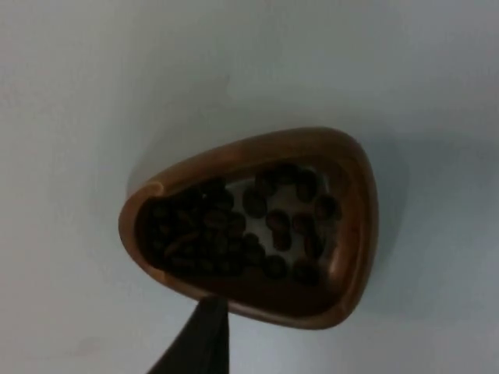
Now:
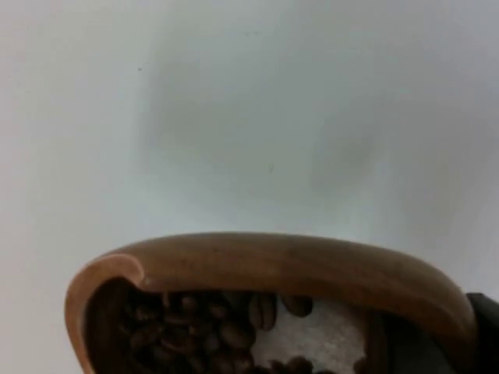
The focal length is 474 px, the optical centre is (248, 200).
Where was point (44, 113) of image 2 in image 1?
out of view
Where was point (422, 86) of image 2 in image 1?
out of view
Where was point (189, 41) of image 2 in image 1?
out of view
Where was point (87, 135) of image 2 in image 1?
[19, 47]
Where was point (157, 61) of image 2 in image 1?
out of view
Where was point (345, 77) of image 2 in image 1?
out of view
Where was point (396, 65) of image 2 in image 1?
out of view
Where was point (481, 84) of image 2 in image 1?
out of view
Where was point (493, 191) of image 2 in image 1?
[458, 94]
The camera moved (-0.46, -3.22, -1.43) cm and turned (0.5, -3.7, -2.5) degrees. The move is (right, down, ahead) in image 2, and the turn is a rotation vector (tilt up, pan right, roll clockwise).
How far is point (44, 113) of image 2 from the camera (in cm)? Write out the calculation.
Same point in image 1: out of view, so can't triangulate
Estimated depth ≈ 19.9 cm
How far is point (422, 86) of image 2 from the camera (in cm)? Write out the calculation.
Same point in image 1: out of view, so can't triangulate
Estimated depth ≈ 18.8 cm
